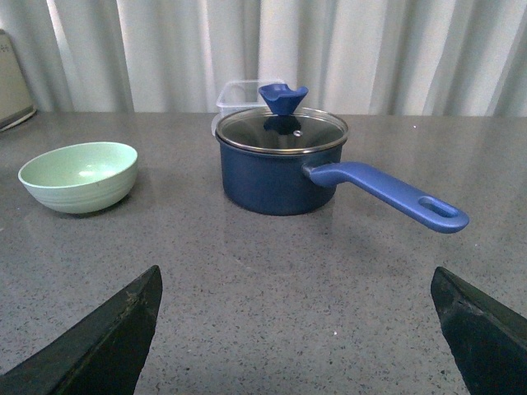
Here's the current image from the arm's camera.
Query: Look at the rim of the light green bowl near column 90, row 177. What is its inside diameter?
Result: 0.126 m
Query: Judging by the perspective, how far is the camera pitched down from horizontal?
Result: 30°
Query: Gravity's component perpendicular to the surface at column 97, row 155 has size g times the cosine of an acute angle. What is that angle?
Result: 72°
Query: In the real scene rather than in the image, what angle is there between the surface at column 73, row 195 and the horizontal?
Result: 76°
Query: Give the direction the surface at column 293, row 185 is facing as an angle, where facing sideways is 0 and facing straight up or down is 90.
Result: 5°
